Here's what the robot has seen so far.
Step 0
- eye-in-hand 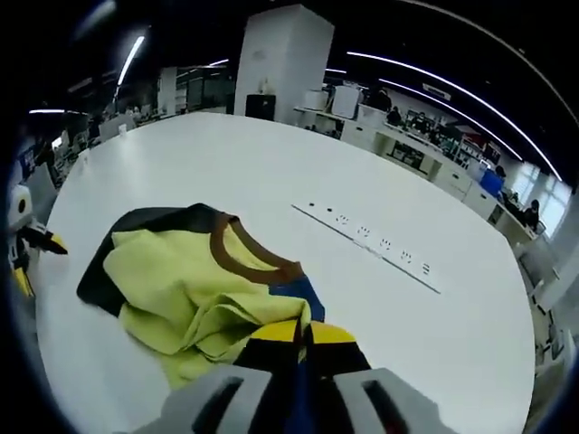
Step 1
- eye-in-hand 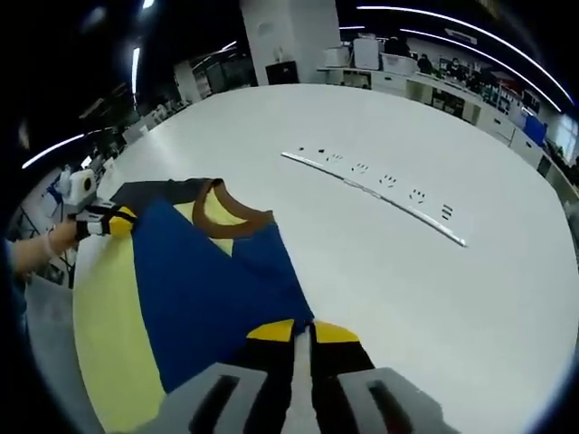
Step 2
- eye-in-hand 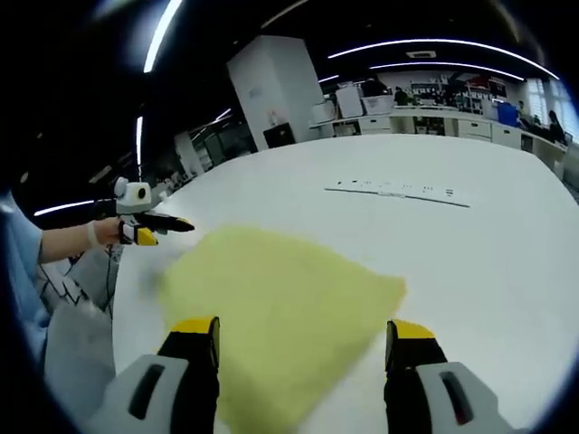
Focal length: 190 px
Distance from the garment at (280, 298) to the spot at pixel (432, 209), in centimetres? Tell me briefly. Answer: 25.0 cm or so.
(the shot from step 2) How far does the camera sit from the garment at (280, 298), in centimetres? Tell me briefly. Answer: Roughly 18.8 cm from the viewpoint.
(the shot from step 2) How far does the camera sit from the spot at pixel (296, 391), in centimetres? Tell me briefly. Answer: 10.7 cm, roughly.
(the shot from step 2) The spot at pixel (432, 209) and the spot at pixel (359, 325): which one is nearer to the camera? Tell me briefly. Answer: The spot at pixel (359, 325), by the look of it.
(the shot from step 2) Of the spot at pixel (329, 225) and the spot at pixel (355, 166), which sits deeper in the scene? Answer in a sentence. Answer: The spot at pixel (355, 166), it's more distant.
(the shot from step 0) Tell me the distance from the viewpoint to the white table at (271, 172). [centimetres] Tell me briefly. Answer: Approximately 41.7 cm.
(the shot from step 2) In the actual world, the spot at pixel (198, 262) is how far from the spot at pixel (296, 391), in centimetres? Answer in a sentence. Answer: It comes to 26.6 cm.
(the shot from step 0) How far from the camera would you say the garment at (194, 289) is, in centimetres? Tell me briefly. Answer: Looks like 11.9 cm.
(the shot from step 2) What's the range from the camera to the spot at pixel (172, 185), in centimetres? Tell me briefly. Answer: Maybe 461.1 cm.
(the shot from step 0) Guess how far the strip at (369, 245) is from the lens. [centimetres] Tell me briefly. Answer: Close to 28.3 cm.
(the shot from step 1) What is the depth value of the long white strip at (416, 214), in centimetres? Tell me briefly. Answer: Around 18.0 cm.
